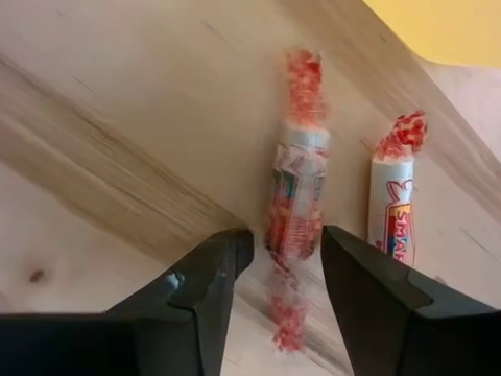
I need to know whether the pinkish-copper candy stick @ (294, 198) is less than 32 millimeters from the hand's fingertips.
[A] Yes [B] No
A
